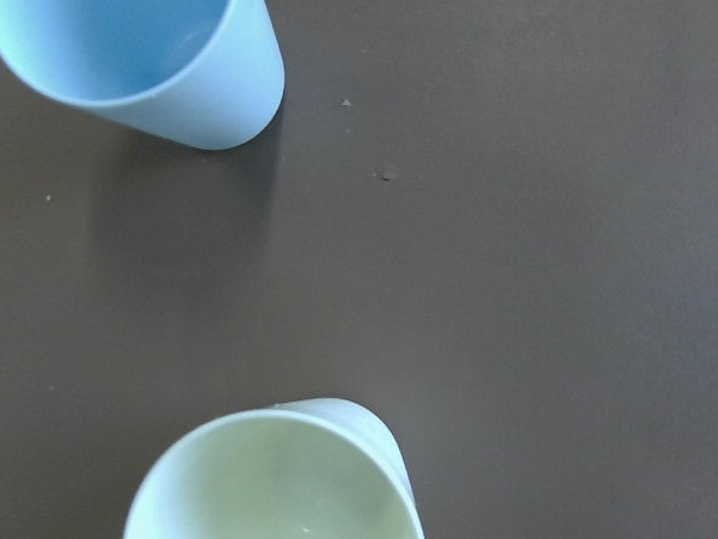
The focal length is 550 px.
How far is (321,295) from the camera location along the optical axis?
22.3 centimetres

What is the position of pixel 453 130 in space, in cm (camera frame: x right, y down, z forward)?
(3.8, -5.5, 22.0)

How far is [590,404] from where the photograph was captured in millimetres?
206

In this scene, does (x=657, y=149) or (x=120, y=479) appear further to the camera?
(x=120, y=479)

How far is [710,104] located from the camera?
207 millimetres

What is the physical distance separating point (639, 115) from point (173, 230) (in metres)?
0.192

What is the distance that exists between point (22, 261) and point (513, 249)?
0.208 m

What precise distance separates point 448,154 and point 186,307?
124 mm

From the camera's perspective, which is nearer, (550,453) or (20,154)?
(550,453)

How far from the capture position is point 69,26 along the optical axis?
0.189 meters

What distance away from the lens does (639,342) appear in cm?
20.5

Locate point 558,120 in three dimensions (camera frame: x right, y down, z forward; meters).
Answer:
(0.078, -0.058, 0.215)

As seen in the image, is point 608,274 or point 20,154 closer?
point 608,274

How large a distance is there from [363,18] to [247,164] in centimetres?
7.7

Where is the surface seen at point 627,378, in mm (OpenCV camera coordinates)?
(101, 41, 205)

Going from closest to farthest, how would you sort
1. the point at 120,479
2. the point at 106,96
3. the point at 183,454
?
the point at 183,454 < the point at 106,96 < the point at 120,479

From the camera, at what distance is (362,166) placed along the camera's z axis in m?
0.224

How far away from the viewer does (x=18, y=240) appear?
0.243m

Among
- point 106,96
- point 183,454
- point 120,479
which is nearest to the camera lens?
point 183,454

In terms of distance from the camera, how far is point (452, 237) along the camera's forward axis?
8.56 inches

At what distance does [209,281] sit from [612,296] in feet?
0.523

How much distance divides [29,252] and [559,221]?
22.3 centimetres

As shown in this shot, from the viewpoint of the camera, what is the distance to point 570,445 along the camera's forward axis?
20.6 centimetres
